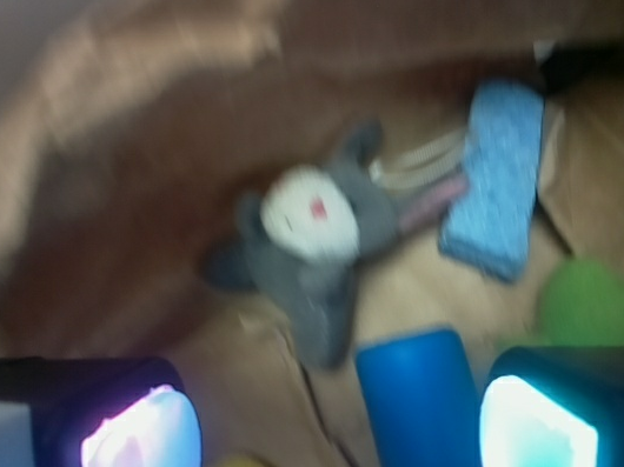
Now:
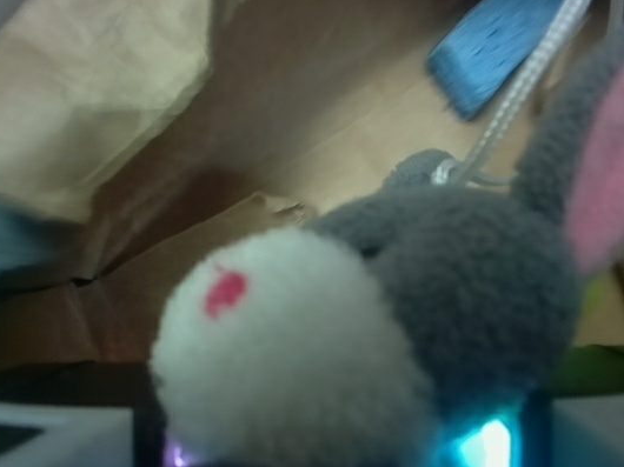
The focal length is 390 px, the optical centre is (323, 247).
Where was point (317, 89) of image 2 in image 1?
hidden
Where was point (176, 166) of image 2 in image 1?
[155, 291]
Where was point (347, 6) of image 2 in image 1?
[324, 124]
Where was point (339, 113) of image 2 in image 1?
hidden
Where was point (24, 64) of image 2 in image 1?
out of view
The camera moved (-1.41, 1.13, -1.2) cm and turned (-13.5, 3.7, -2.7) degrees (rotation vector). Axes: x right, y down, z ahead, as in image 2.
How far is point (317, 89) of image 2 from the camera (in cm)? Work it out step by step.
Same point in image 1: hidden, so can't triangulate
Depth by eye ≈ 14.9 cm
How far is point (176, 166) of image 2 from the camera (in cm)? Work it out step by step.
Same point in image 1: (155, 291)
Lens distortion: small
With the camera's turn undone = (155, 291) rotated by (13.5, -3.7, 2.7) degrees = (124, 190)
Shift in x = 124 - 176 = -52 px
Pixels from centre = 124 - 323 = -199 px
Depth = (focal length · move right - pixels from centre · move ahead) / shift = (390 · (-1.41) - (-199) · (-1.2)) / (-52) = (-549.9 - 238.8) / (-52) = -788.7 / (-52) = 15.2 cm
